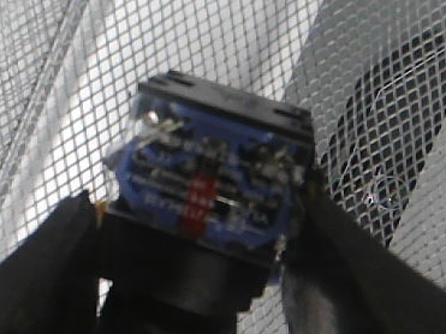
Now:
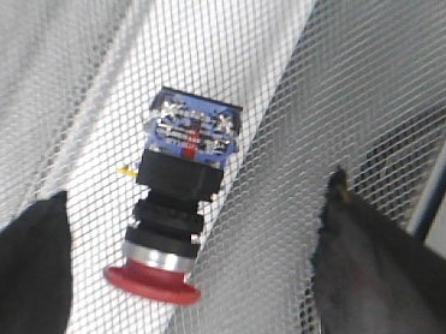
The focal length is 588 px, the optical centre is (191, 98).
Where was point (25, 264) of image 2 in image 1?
on the gripper
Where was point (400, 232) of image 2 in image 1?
on the gripper
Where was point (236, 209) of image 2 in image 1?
hidden
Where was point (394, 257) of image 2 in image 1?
on the gripper
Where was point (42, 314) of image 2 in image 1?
on the gripper
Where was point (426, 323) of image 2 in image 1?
on the gripper
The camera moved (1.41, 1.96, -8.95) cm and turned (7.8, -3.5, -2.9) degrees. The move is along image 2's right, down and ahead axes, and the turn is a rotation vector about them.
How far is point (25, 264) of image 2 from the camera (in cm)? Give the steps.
Same point in image 1: it moves with the camera, so can't triangulate
Depth by eye: about 9.1 cm
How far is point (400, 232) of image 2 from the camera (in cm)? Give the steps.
Same point in image 1: it moves with the camera, so can't triangulate
Depth by eye: about 9.5 cm
